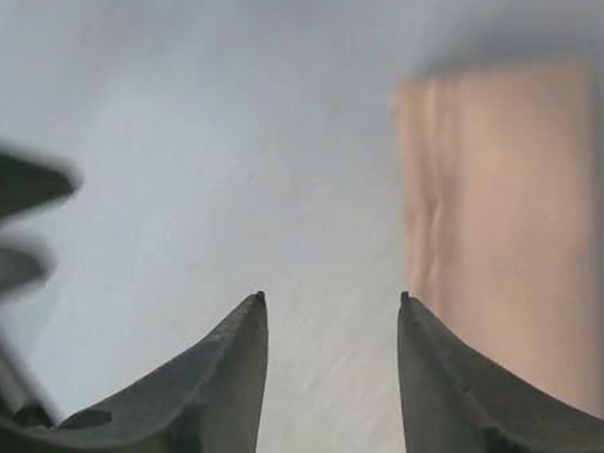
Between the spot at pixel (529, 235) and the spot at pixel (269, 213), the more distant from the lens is the spot at pixel (269, 213).
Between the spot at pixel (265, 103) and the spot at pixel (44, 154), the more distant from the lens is the spot at pixel (44, 154).
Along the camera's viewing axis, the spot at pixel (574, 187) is 245mm out.
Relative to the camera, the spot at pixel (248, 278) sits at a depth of 338mm.
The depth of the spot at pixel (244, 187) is 339mm.
